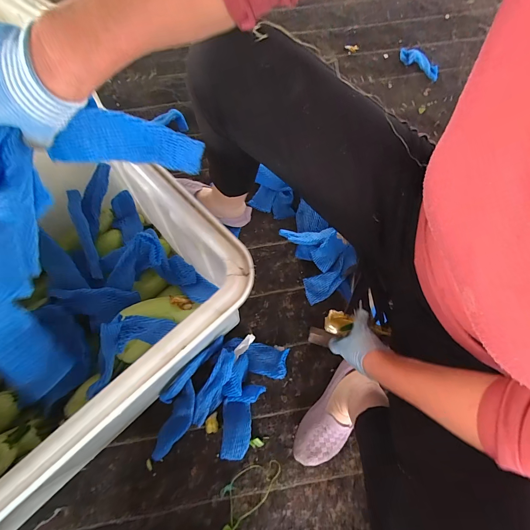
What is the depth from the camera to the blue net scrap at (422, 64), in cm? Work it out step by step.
Edges: (399, 50), (438, 73)
Physical size across the line of sight ≈ 14.9 cm
Size in the image = √((438 − 399)² + (73 − 50)²) = 45 px
Focal length ≈ 300 px
Depth = focal length × physical size / size in the image = 300 × 14.9 / 45 = 99.3 cm
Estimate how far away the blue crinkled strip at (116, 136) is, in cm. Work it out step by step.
Edges: (55, 137), (203, 151)
Physical size across the line of sight ≈ 17.0 cm
Size in the image = √((203 − 55)² + (151 − 137)²) = 149 px
Depth = focal length × physical size / size in the image = 300 × 17.0 / 149 = 34.2 cm
